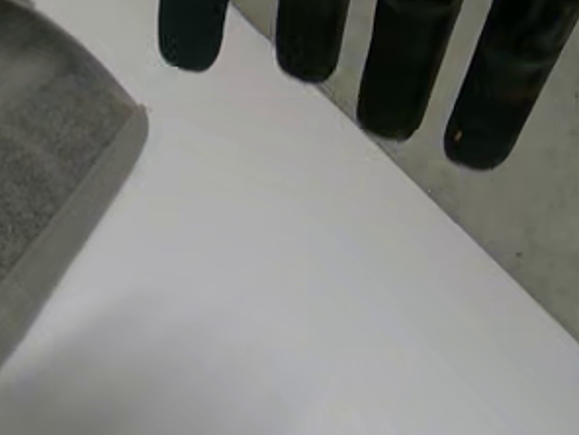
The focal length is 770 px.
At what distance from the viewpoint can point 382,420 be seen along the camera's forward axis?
0.401 m

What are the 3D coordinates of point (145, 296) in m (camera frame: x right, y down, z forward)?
(-0.065, 0.036, 0.345)

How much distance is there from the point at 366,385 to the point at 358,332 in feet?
0.142

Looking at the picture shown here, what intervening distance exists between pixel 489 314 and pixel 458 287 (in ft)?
0.105

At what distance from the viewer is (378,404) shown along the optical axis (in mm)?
409

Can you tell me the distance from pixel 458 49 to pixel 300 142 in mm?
173

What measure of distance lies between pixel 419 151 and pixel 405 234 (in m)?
0.130

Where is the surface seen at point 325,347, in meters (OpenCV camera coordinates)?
(0.019, 0.069, 0.414)

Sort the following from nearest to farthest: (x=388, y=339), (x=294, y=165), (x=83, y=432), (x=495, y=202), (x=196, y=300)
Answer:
(x=83, y=432) → (x=196, y=300) → (x=388, y=339) → (x=294, y=165) → (x=495, y=202)

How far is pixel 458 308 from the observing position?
22.80 inches

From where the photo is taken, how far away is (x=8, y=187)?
0.322m

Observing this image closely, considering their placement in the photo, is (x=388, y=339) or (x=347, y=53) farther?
(x=347, y=53)

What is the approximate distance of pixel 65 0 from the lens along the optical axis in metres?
0.518

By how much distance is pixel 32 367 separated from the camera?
0.270m

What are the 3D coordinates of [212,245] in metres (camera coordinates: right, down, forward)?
(-0.042, 0.015, 0.412)

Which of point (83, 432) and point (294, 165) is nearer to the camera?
point (83, 432)

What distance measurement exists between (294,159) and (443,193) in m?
0.196

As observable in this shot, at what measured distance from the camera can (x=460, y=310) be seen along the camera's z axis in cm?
57.9

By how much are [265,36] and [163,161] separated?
33.6cm

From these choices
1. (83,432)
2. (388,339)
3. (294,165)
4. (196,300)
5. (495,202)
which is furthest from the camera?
(495,202)

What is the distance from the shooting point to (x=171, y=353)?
0.329 metres

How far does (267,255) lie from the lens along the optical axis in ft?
1.459
